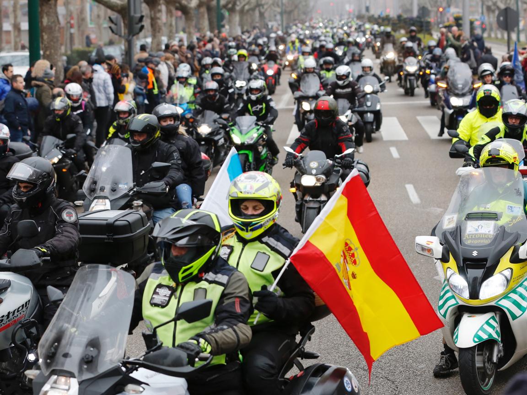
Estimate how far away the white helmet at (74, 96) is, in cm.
1441.4
